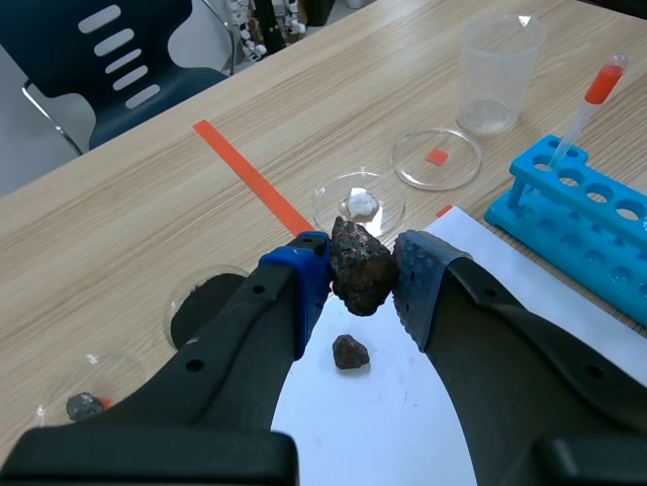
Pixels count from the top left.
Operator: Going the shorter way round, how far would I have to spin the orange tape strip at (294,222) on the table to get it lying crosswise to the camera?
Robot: Approximately 53 deg.
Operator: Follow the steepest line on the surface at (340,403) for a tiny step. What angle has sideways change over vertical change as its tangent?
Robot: Approximately 89 deg.
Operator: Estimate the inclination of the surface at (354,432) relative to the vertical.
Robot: Approximately 90 deg.
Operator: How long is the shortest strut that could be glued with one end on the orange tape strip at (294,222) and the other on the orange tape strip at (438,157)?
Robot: Approximately 15 cm.
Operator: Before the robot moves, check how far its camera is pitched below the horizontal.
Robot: Approximately 53 deg.
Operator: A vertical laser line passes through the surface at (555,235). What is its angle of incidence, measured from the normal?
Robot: Approximately 1 deg.
